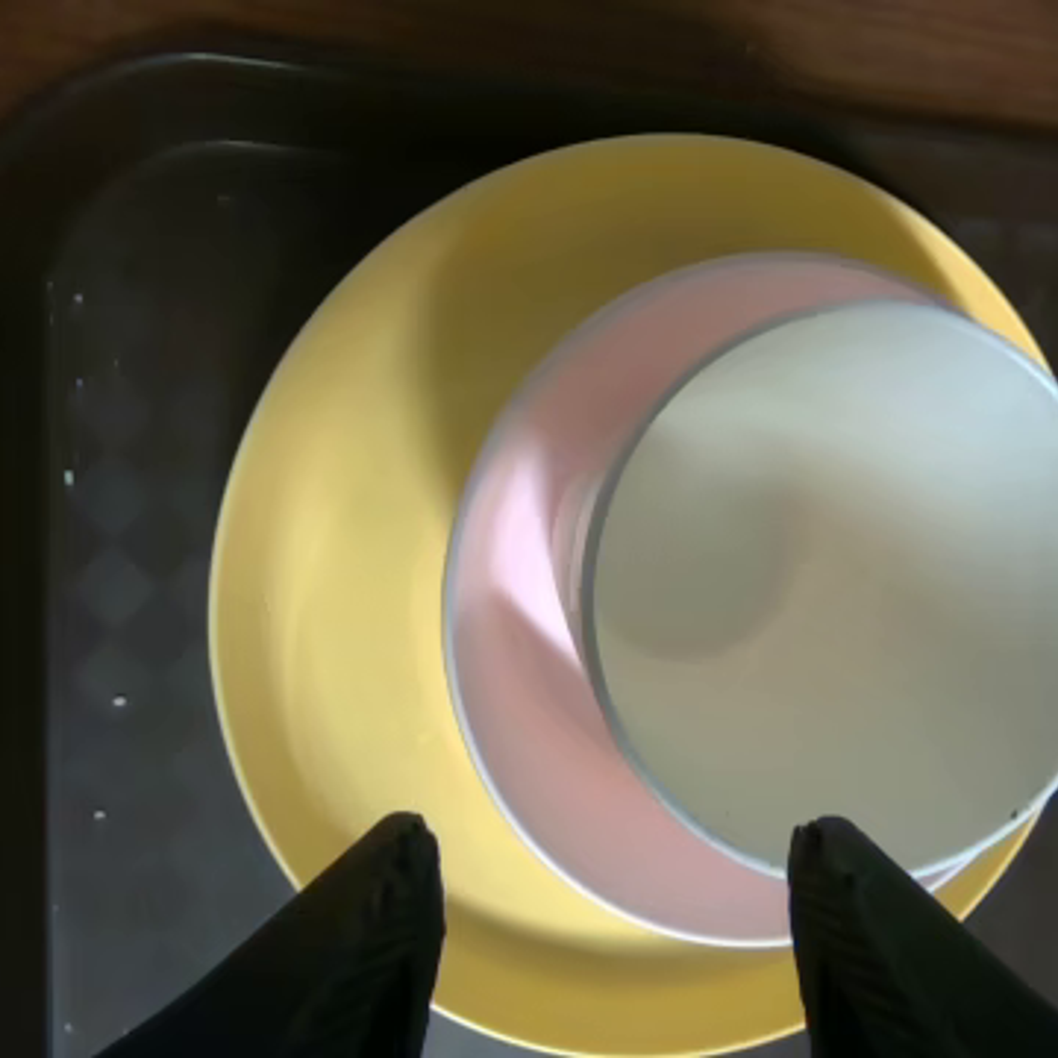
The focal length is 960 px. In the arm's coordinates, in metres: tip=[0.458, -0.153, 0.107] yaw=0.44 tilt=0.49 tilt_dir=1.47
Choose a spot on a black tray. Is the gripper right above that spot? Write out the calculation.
Black tray: pixel (183, 189)
Going straight down, the gripper lands at: (501, 718)
Gap right in the picture ≈ -0.055 m
Gap up in the picture ≈ 0.096 m
Picture right, in the arm's axes = (cos(yaw), sin(yaw)) = (cos(0.44), sin(0.44)) = (0.905, 0.426)
Picture up, in the arm's axes = (-sin(yaw), cos(yaw)) = (-0.426, 0.905)
Move = gap right × picture right + gap up × picture up = -0.055 × (0.905, 0.426) + 0.096 × (-0.426, 0.905) = (-0.091, 0.063) m
New position = tip + move = (0.458, -0.153) + (-0.091, 0.063) = (0.367, -0.090) m
Length of the move = √((-0.091)² + 0.063²) = 0.111 m
Lined up (within 0.02 m)? 0.111 ≥ 0.02, so no
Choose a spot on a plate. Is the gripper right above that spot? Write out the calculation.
Plate: pixel (418, 348)
Going straight down, the gripper lands at: (501, 718)
Gap right in the picture ≈ -0.011 m
Gap up in the picture ≈ 0.065 m
Picture right, in the arm's axes = (cos(yaw), sin(yaw)) = (cos(0.44), sin(0.44)) = (0.905, 0.426)
Picture up, in the arm's axes = (-sin(yaw), cos(yaw)) = (-0.426, 0.905)
Move = gap right × picture right + gap up × picture up = -0.011 × (0.905, 0.426) + 0.065 × (-0.426, 0.905) = (-0.038, 0.054) m
New position = tip + move = (0.458, -0.153) + (-0.038, 0.054) = (0.420, -0.099) m
Length of the move = √((-0.038)² + 0.054²) = 0.066 m
Lined up (within 0.02 m)? 0.066 ≥ 0.02, so no
